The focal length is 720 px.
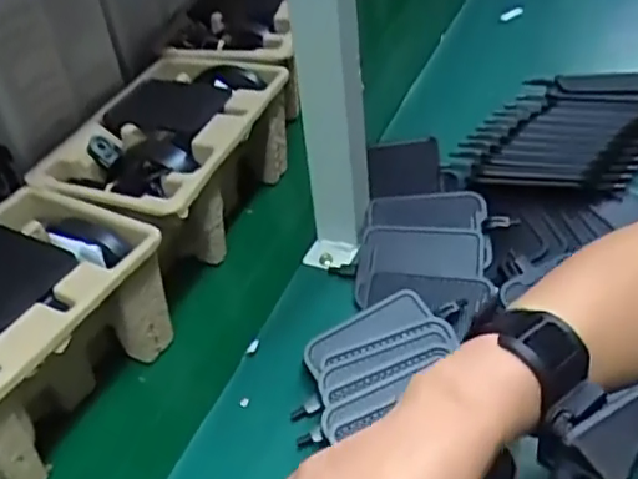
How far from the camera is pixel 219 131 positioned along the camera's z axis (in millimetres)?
606

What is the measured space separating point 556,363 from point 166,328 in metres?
0.32

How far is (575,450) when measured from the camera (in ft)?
1.03

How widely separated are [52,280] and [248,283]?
0.25 meters

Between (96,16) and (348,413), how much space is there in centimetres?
43.7

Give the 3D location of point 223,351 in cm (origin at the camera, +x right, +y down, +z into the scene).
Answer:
(-8.8, 10.3, 65.6)

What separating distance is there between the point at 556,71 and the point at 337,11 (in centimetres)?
35.6

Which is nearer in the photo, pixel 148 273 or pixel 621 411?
pixel 621 411

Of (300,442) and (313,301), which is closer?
(300,442)

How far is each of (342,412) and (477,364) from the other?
0.522 feet

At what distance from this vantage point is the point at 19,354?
1.413ft

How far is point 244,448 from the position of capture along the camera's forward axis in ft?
1.60

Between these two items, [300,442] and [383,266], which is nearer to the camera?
[300,442]

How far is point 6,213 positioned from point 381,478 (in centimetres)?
38.8

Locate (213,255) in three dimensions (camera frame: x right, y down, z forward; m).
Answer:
(-0.092, 0.014, 0.624)

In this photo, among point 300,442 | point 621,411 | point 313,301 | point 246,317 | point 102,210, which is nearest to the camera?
point 621,411

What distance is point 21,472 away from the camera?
0.46 meters

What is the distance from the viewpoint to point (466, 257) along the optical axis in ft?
1.86

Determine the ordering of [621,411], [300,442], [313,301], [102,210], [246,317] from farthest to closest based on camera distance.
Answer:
[246,317] → [313,301] → [102,210] → [300,442] → [621,411]

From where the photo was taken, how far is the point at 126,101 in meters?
0.65

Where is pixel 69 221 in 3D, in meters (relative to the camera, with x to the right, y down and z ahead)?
(-0.189, -0.014, 0.538)

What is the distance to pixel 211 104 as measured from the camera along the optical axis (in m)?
0.64

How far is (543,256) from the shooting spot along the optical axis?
55.5 cm
